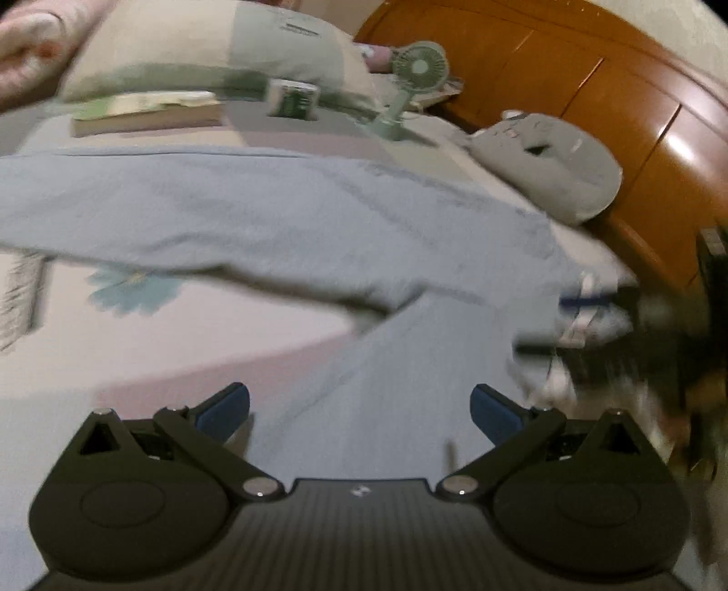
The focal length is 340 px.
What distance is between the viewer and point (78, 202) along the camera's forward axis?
224 mm

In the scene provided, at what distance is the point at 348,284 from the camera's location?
0.237 metres

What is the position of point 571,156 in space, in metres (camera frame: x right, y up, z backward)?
(0.477, 0.344, -0.606)

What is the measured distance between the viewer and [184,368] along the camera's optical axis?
175 mm

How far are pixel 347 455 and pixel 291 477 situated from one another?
3.2 cm

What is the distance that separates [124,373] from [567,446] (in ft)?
0.685

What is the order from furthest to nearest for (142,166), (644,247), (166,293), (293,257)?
1. (644,247)
2. (142,166)
3. (293,257)
4. (166,293)

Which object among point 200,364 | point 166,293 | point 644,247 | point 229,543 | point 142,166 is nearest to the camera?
point 229,543

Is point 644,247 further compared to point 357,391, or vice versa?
point 644,247

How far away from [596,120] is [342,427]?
3.040 feet

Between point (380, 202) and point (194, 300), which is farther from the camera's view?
point (380, 202)

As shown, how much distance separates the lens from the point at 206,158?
0.332 meters

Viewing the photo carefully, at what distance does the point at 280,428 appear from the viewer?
163 millimetres

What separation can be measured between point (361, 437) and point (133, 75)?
0.679 m

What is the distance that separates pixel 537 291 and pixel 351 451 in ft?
0.927

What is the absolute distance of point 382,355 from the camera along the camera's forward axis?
0.695ft

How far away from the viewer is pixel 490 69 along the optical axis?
82.1cm

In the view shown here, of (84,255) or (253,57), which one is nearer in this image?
(84,255)

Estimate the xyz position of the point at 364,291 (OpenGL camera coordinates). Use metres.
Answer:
(0.003, 0.012, -0.238)

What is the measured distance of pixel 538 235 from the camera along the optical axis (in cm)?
45.6

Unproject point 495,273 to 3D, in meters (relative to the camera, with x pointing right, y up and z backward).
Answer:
(0.141, 0.036, -0.337)

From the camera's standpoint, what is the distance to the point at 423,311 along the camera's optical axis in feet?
0.796

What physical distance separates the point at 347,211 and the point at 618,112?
0.807 meters
